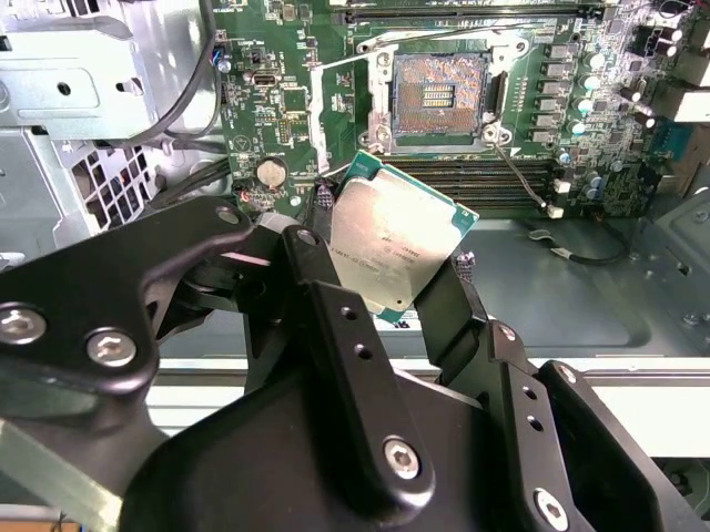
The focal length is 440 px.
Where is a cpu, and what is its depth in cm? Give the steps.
Location: (394, 237)
Edges: (331, 211), (437, 270)
Apparent size = √((437 − 331)² + (270 − 211)²) = 121 px
Physical size ≈ 4.2 cm
Distance = focal length × physical size / apparent size = 440 × 4.2 / 121 = 15.3 cm
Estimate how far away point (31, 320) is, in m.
0.061
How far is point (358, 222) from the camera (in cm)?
14.4
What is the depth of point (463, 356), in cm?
12.6
